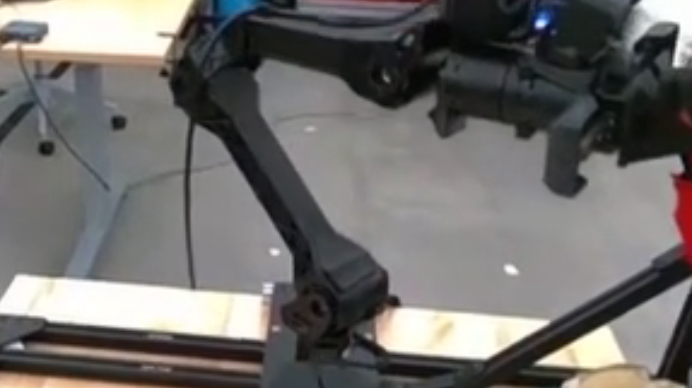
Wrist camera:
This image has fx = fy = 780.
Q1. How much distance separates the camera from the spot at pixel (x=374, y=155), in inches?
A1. Close to 137.4 inches.

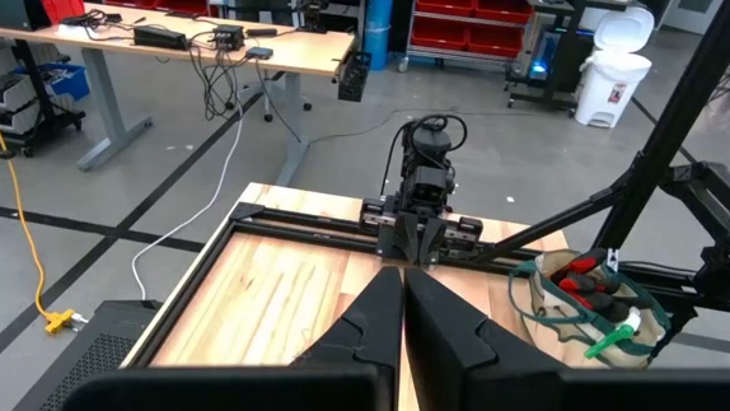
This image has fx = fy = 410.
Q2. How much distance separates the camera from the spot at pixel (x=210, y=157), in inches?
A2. Close to 109.6 inches.

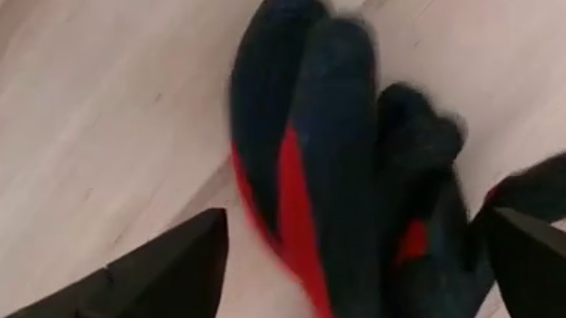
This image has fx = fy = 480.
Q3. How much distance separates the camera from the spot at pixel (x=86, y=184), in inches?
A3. Close to 6.3 inches.

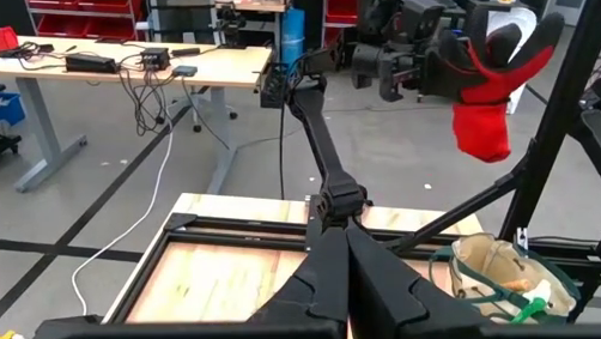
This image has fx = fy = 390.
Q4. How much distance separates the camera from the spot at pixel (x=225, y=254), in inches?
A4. Close to 32.8 inches.

